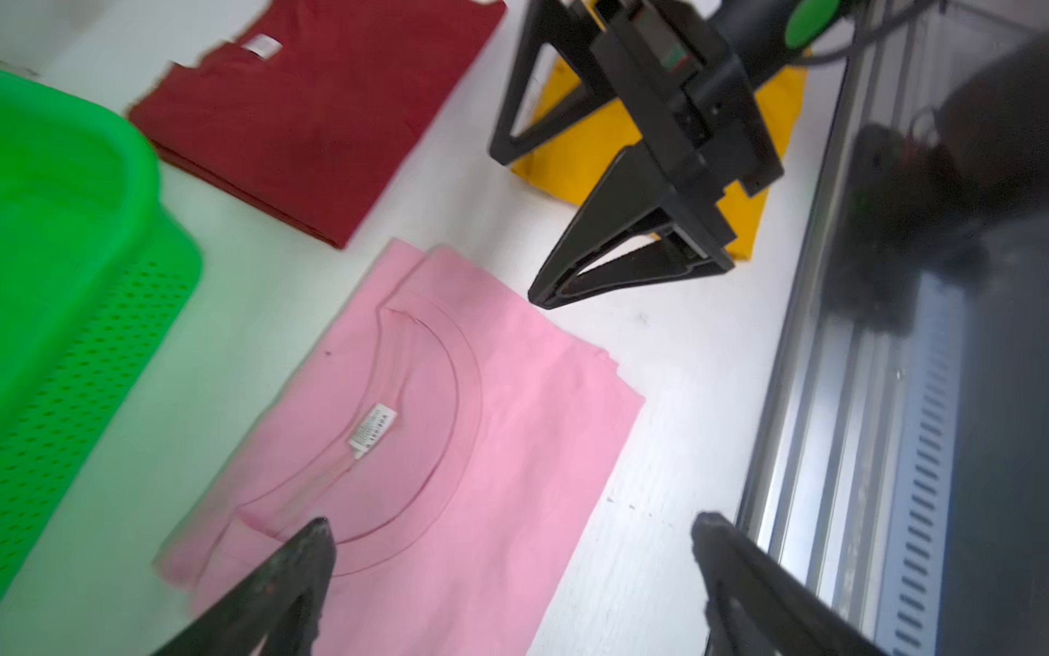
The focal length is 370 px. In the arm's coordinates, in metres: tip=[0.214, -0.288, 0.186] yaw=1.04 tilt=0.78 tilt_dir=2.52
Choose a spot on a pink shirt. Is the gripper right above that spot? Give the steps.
Pink shirt: pixel (454, 427)
Spot straight below the gripper: (498, 478)
Error right in the image ≈ -0.031 m
Error up in the image ≈ 0.033 m
Image right, in the arm's axes = (cos(yaw), sin(yaw)) = (cos(1.04), sin(1.04)) = (0.506, 0.862)
Image up, in the arm's axes = (-sin(yaw), cos(yaw)) = (-0.862, 0.506)
Move = error right × image right + error up × image up = -0.031 × (0.506, 0.862) + 0.033 × (-0.862, 0.506) = (-0.044, -0.010) m
New position = tip + move = (0.214, -0.288) + (-0.044, -0.010) = (0.170, -0.298) m
Distance to move = √((-0.044)² + (-0.010)²) = 0.045 m
Lined up (within 0.02 m)? 0.045 ≥ 0.02, so no
